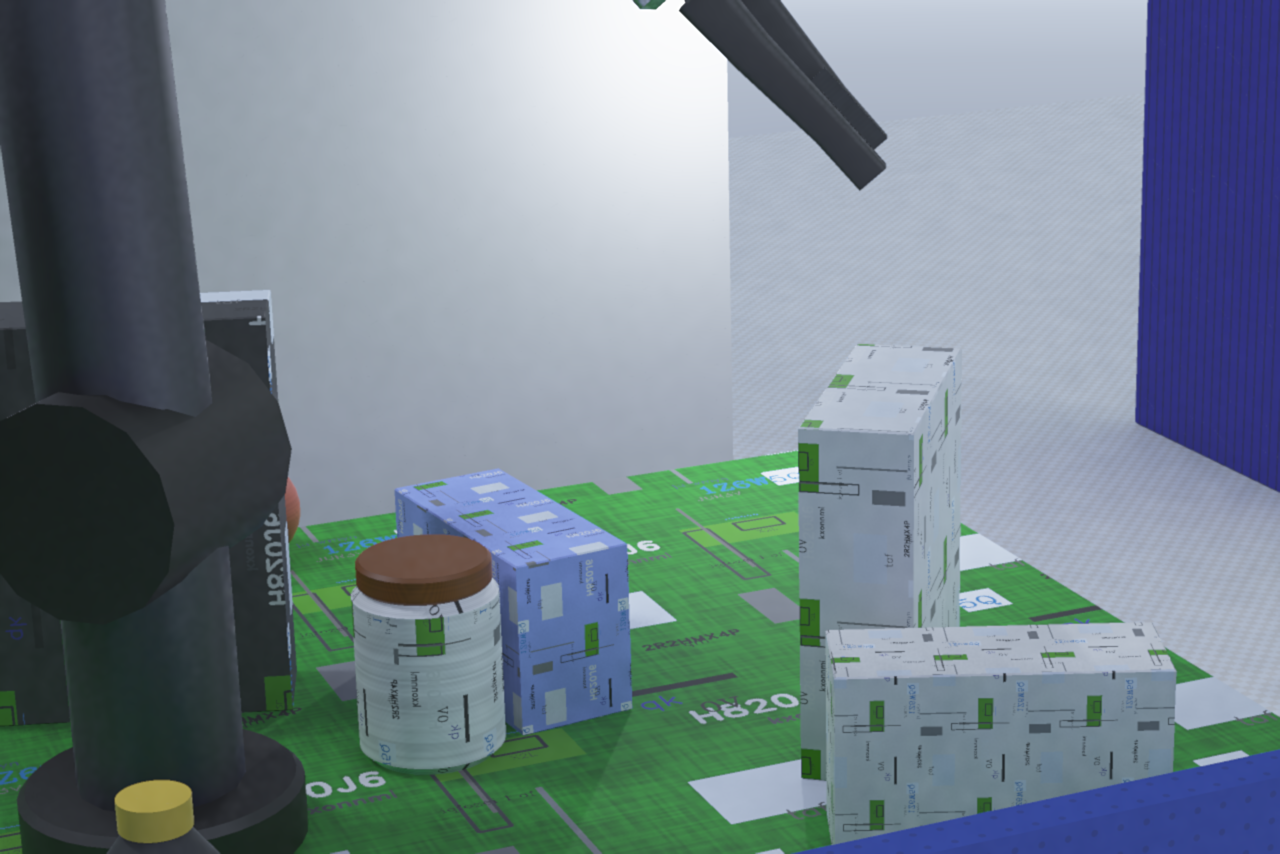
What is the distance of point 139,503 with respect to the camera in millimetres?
1203

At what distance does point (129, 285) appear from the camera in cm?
120.5

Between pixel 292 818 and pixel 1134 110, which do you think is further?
pixel 1134 110

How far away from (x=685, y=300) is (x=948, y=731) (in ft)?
2.79

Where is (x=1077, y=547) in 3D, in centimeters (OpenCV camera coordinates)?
(59.7, 16.5, 365.9)

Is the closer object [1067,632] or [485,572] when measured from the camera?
[1067,632]

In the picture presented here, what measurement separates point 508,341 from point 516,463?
0.10m

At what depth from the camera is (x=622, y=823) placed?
133.3cm

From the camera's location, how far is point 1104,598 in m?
3.47

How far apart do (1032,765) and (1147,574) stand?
2341mm

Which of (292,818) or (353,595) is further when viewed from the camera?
(353,595)

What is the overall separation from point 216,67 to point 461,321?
0.878 feet

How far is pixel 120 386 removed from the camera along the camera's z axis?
1.22 metres

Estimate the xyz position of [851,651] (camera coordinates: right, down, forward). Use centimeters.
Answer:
(10.1, 10.7, 128.1)

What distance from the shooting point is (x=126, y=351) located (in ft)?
3.98

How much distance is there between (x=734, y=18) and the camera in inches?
40.59

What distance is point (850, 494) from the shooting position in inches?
52.12
